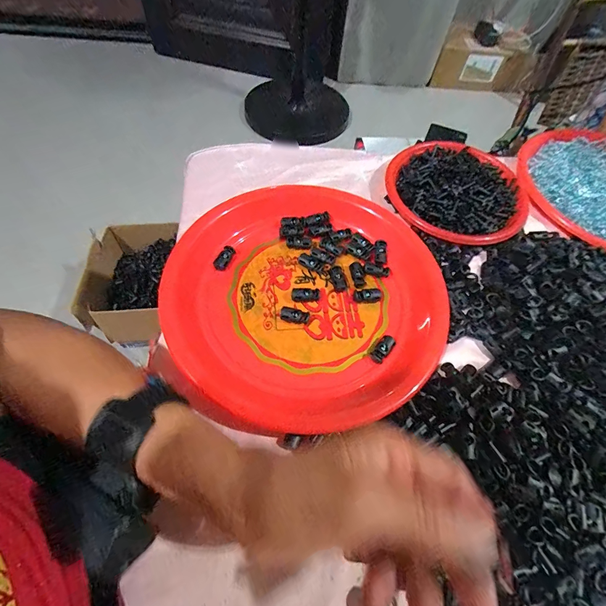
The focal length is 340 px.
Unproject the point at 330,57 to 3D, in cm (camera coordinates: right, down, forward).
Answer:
(10.4, -92.6, 129.1)

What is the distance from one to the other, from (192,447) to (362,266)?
0.786 ft

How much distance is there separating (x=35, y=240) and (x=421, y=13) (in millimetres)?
1437

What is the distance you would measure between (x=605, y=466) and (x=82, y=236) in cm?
97.4

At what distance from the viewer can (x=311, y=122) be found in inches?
55.31

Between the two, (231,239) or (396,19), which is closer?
(231,239)

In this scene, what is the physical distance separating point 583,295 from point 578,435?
12.1 centimetres

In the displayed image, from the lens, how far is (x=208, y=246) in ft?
1.135

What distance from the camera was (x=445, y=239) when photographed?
1.228 feet

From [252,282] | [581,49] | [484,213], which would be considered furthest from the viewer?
[581,49]

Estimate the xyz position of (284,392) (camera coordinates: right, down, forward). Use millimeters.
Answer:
(-16, 74, 284)

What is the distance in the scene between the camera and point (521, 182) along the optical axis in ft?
1.349

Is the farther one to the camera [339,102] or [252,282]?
[339,102]

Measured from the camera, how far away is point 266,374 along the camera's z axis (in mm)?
293

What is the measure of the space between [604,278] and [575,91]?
2.153 feet

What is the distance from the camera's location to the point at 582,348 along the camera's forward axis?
295 mm

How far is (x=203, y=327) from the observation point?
30.3 centimetres

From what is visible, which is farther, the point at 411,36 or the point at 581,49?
the point at 411,36

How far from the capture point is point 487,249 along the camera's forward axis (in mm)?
375

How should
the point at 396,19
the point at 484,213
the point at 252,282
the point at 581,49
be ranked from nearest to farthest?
the point at 252,282 < the point at 484,213 < the point at 581,49 < the point at 396,19

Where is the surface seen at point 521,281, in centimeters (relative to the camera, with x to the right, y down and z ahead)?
(21.3, -2.1, 33.4)

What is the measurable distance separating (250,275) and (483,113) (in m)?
1.615

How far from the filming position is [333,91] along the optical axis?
53.66 inches
